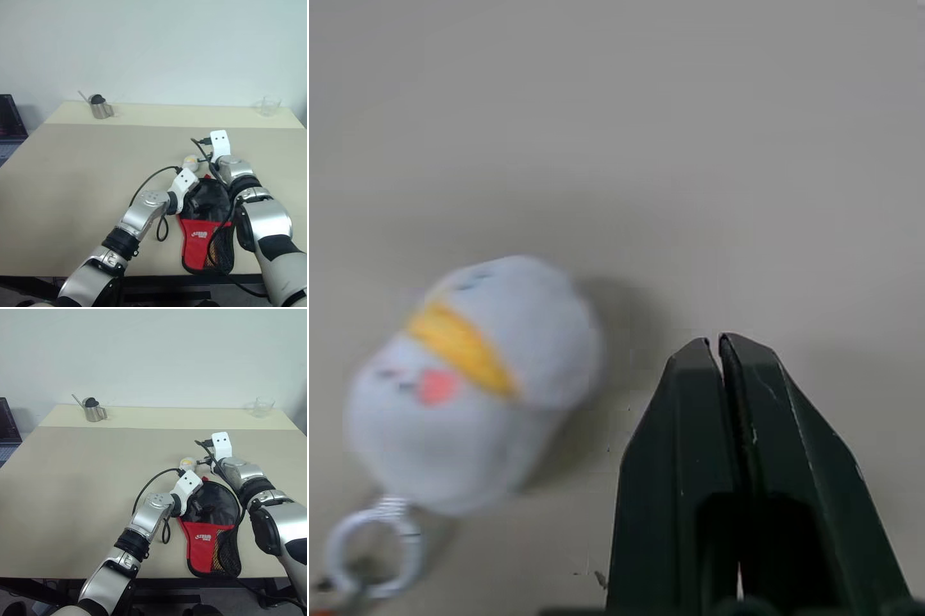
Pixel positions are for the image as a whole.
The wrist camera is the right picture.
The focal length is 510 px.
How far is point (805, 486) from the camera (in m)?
0.06
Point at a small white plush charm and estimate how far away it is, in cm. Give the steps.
Position in the image: (472, 379)
Edges: (386, 491), (569, 281)
Span in the image = sqrt((569 - 386)^2 + (491 - 281)^2) = 279 px
Real span: about 7.1 cm
Depth = focal length * real span / span in the image = 510 * 7.1 / 279 = 13.0 cm
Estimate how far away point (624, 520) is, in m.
0.06
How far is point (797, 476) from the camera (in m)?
0.06
